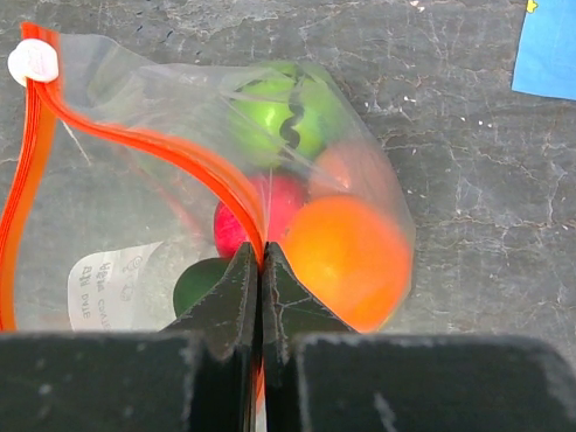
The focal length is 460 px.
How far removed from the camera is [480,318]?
14.24 inches

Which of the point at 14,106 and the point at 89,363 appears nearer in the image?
the point at 89,363

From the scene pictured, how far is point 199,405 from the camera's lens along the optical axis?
0.130 ft

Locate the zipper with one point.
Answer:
(7, 231)

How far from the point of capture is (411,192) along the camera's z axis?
0.37m

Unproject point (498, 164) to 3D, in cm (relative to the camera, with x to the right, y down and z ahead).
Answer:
(16.4, -4.1, 36.1)

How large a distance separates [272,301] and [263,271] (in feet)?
0.08

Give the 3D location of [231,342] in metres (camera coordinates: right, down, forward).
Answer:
(-0.009, 0.020, 0.073)

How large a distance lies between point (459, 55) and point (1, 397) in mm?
393

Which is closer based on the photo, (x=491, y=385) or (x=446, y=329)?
(x=491, y=385)

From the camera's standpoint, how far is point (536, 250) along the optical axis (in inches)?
14.12

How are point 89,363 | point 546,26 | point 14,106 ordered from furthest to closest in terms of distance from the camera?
point 14,106 → point 546,26 → point 89,363

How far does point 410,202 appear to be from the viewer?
36.6 centimetres

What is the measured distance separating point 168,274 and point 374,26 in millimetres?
266

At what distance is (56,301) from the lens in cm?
38.7

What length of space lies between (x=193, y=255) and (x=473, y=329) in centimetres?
22.9

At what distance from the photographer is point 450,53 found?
363 mm

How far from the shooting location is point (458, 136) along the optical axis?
1.191 feet
